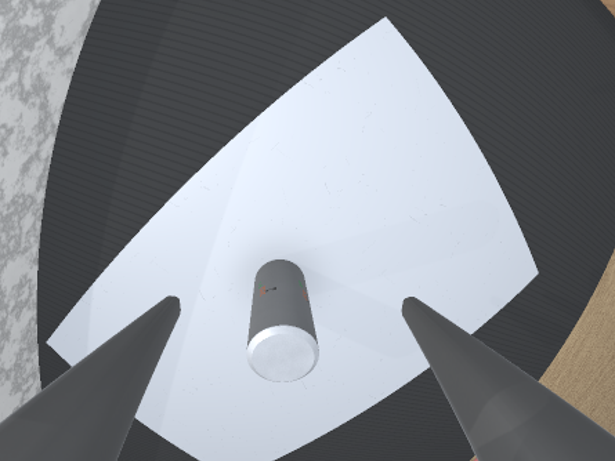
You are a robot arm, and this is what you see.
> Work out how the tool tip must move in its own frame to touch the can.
Left 0.4 centimetres, down 7.5 centimetres, forward 10.9 centimetres.
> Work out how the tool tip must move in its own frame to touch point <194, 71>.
Left 8.7 centimetres, up 11.7 centimetres, forward 23.9 centimetres.
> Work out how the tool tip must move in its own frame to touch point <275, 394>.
Left 1.2 centimetres, down 26.7 centimetres, forward 23.9 centimetres.
